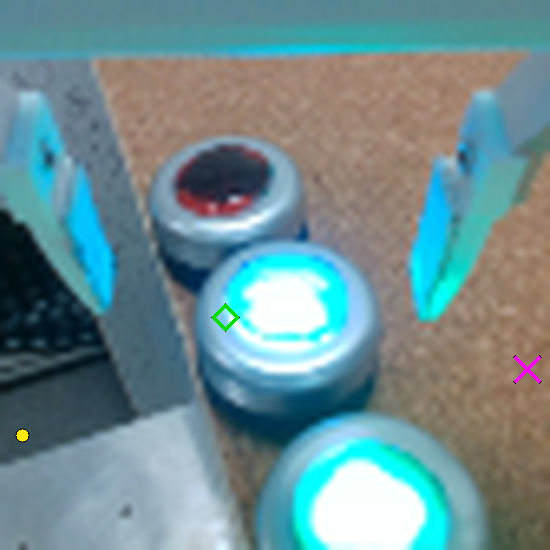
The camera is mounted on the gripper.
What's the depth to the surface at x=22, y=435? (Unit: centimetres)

174.9 centimeters

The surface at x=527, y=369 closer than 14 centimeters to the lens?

No

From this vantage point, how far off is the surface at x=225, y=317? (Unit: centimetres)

24.5 centimeters

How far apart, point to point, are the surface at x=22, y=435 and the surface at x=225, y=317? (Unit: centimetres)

167.5 centimeters

